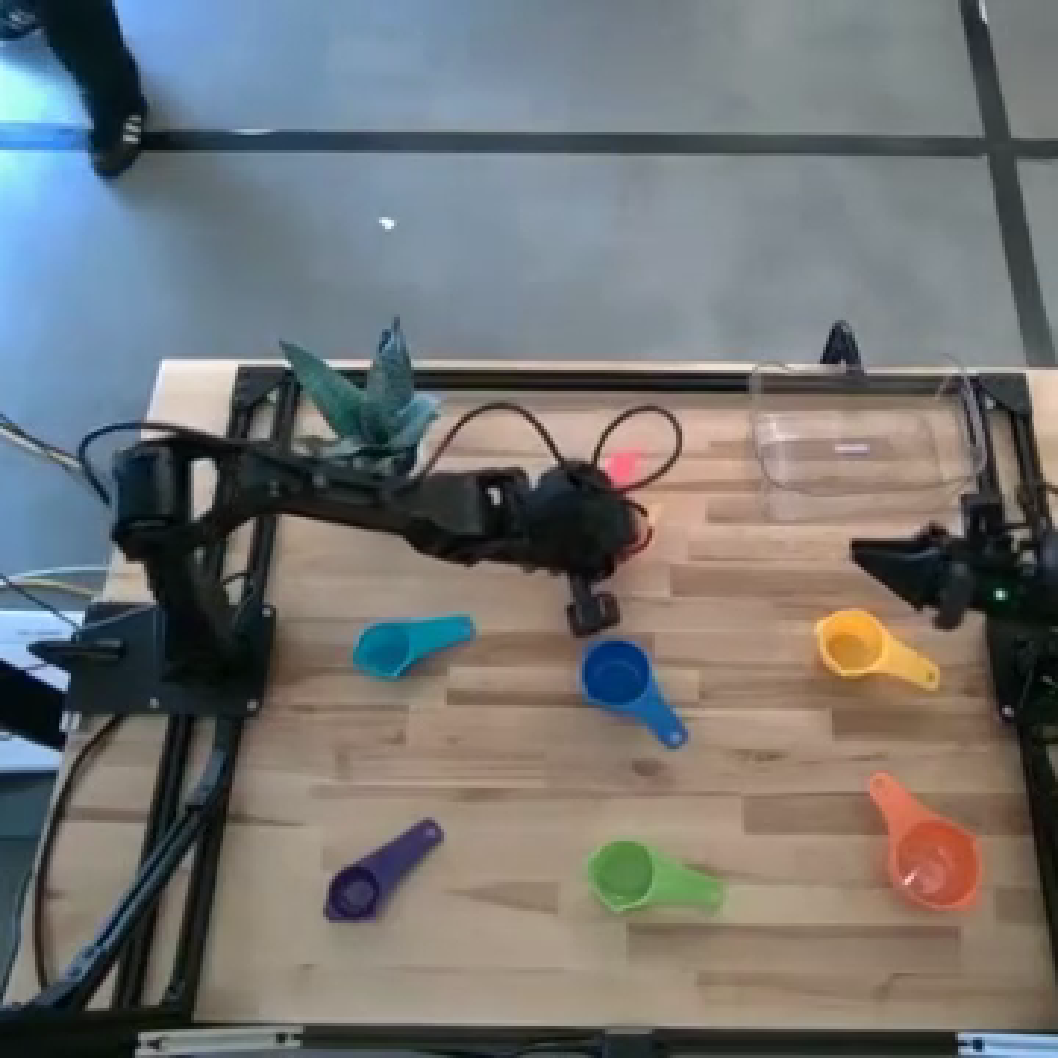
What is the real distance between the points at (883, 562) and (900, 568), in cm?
1.6
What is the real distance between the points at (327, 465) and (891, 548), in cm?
53.0
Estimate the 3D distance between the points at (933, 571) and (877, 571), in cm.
5.3
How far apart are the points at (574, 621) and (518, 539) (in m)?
0.151
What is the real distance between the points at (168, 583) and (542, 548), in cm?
32.9
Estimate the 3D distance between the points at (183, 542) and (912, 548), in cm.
64.8
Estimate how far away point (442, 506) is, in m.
0.807
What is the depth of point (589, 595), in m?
0.946
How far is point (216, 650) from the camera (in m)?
0.927
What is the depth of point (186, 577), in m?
0.803
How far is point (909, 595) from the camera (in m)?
0.857
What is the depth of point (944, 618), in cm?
80.2
